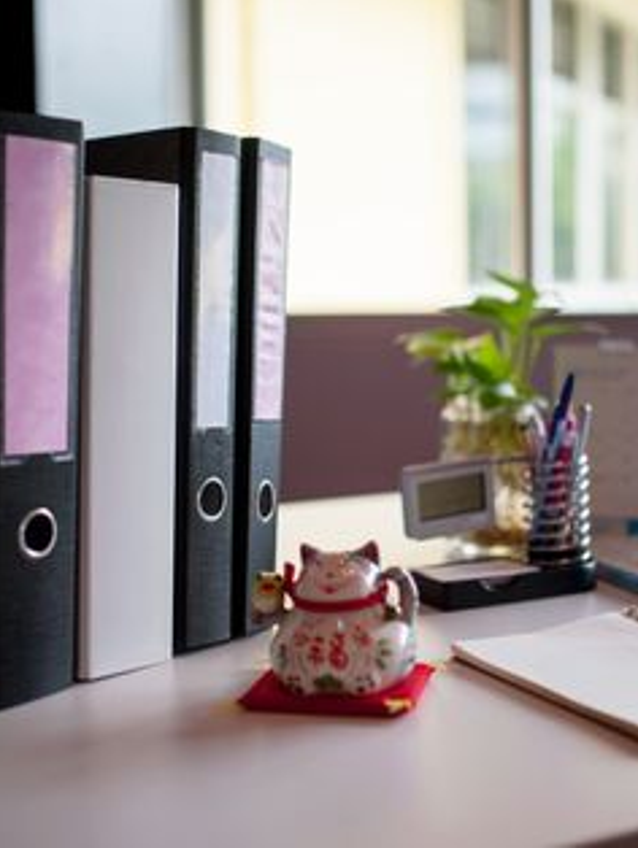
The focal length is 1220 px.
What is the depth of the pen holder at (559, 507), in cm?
111.8
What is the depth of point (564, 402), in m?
1.14
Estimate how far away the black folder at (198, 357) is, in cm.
92.1
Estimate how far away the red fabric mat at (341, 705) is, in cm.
81.1
